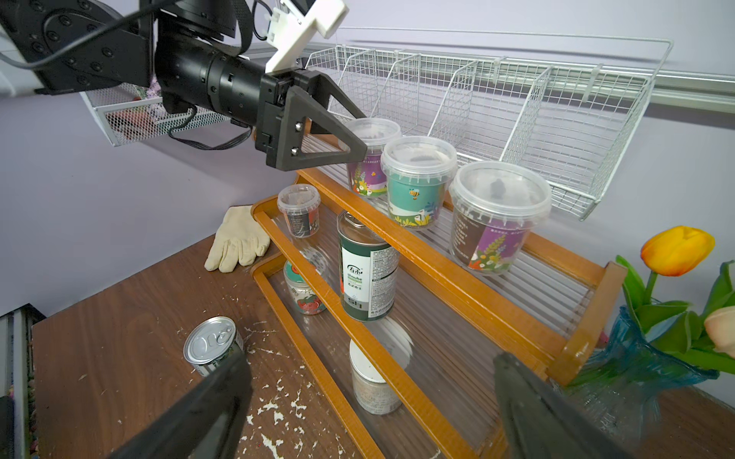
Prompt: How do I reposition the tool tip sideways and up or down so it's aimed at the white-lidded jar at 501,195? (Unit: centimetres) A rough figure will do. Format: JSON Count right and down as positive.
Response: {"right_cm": 9, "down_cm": -2}

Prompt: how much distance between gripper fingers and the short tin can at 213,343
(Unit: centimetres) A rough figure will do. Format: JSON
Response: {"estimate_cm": 42}

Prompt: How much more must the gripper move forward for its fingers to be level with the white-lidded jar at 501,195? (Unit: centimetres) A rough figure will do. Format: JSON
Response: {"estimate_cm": 11}

